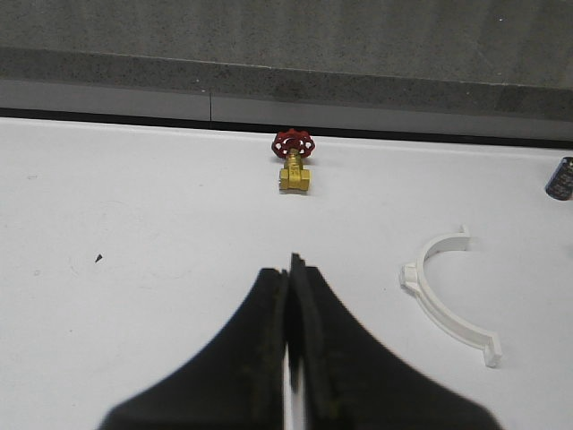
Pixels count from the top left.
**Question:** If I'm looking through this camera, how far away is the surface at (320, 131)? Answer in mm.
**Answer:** 609

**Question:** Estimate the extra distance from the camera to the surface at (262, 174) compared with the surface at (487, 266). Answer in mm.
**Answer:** 82

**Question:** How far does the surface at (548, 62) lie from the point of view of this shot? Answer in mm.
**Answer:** 614

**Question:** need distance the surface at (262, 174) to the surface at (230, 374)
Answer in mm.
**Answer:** 464

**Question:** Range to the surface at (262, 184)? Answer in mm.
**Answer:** 515

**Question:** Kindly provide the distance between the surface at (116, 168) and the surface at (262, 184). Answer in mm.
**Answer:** 170

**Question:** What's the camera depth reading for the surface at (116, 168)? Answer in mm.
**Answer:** 513

